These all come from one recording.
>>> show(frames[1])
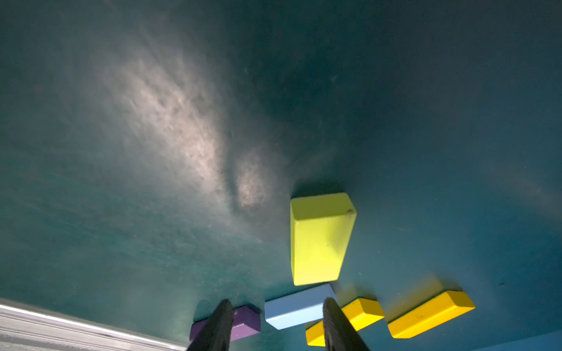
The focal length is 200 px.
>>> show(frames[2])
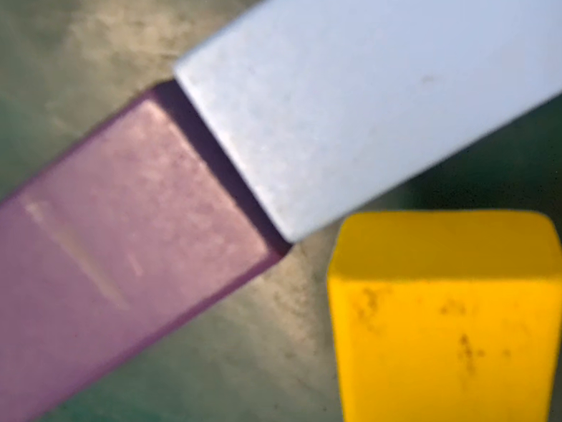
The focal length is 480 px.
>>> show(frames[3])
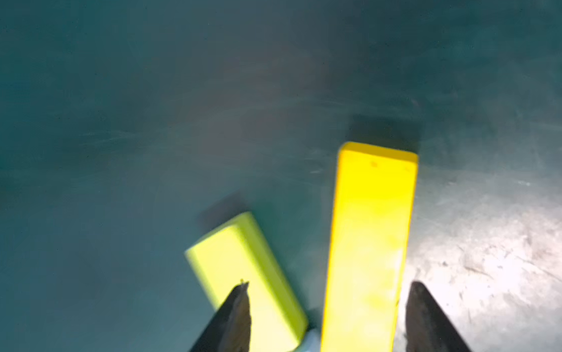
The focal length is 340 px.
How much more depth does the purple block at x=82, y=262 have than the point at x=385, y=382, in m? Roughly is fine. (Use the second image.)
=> 0.02 m
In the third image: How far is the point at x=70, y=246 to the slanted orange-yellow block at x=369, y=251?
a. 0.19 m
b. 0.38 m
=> a.
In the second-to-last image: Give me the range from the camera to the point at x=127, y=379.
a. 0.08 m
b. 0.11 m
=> b.
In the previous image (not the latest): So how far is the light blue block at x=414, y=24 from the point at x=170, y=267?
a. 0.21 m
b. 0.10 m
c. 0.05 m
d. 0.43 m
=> c.
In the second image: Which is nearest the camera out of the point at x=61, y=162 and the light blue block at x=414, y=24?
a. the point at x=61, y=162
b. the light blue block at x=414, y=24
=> b.
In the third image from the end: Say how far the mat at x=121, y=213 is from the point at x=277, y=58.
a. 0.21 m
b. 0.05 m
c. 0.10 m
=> c.
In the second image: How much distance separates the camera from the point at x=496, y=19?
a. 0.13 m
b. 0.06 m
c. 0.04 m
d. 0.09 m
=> b.
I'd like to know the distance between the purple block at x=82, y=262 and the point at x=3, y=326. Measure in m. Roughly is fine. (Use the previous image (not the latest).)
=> 0.02 m
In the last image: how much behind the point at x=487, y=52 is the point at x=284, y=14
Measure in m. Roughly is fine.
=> 0.03 m
